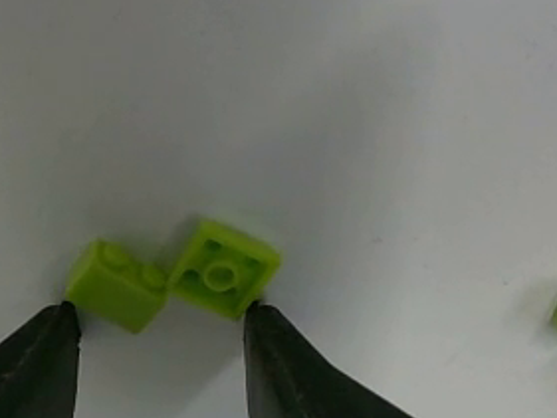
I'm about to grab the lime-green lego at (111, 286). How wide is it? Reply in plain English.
The lime-green lego at (111, 286) measures 1.7 cm across.
